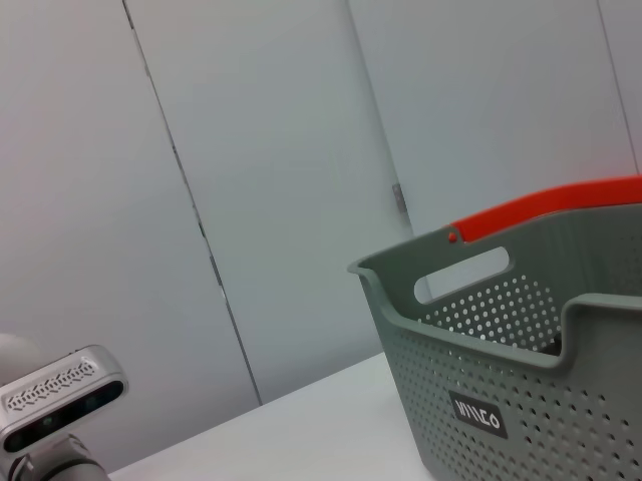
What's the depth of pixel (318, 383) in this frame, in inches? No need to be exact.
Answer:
33 inches.
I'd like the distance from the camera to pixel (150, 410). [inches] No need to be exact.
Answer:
34 inches.
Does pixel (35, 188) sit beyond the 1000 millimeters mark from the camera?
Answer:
Nope.
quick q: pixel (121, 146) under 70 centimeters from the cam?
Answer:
Nope.
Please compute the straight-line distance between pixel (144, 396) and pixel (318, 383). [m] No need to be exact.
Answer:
0.25 meters.
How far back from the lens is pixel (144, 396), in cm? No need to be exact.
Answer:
87 centimeters.
